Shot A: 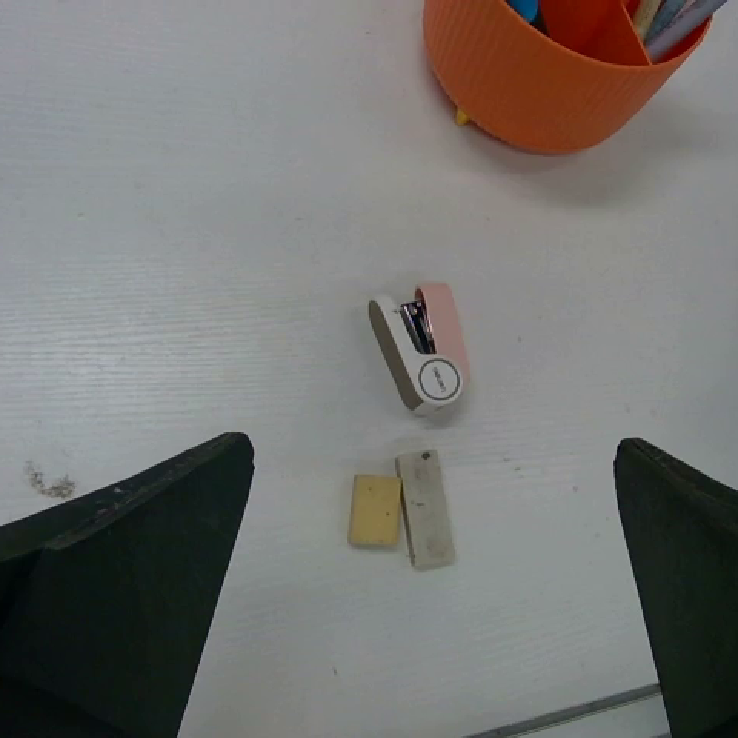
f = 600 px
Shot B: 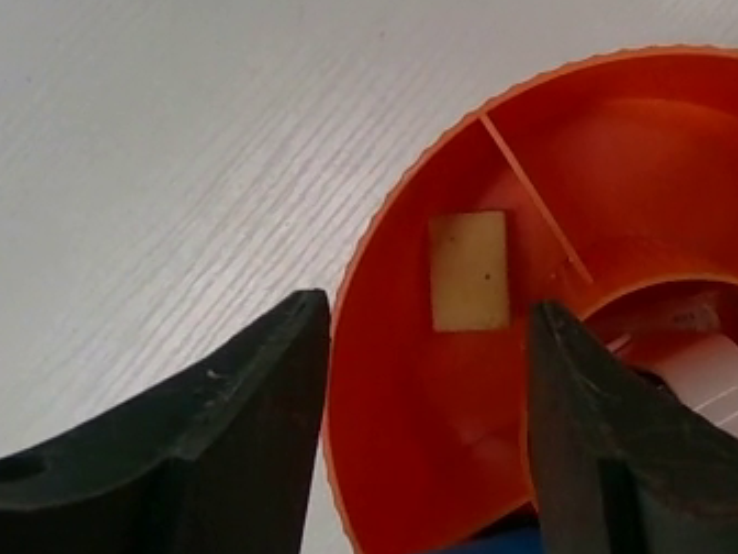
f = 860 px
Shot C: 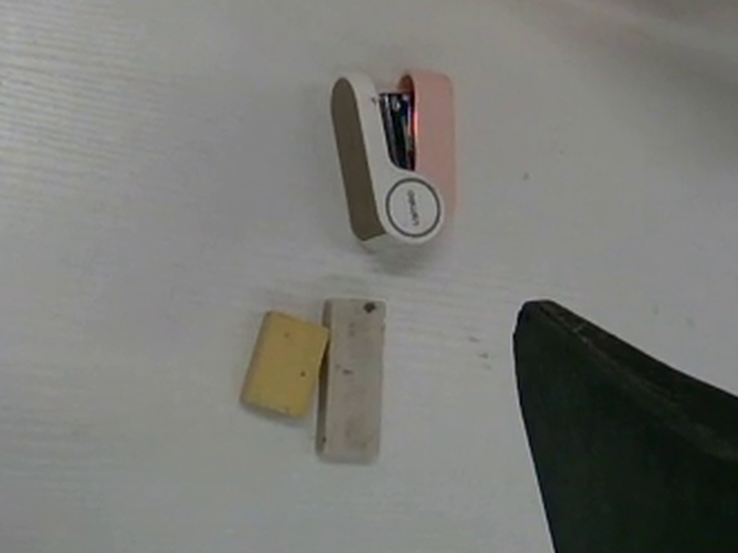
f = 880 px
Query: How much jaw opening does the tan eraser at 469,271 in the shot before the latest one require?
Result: 21 millimetres
